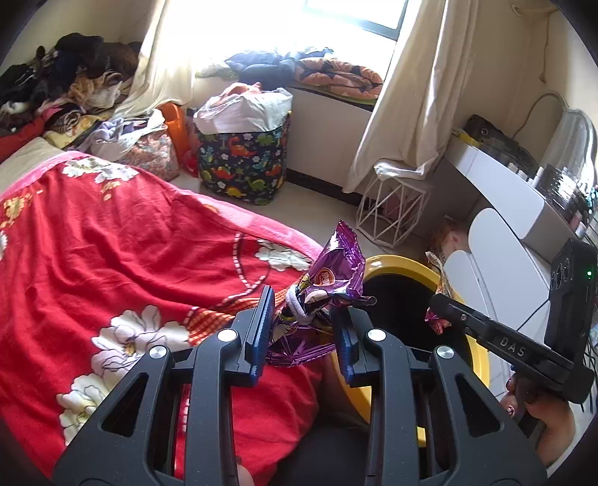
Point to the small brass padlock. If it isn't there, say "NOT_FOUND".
NOT_FOUND
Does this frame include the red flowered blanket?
Yep
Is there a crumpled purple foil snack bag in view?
Yep
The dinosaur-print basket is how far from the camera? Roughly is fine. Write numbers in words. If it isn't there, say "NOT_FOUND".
One thousand eighty-six millimetres
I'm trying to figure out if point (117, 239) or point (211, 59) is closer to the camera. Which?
Point (117, 239)
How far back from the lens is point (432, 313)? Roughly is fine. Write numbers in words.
One hundred seventy-seven millimetres
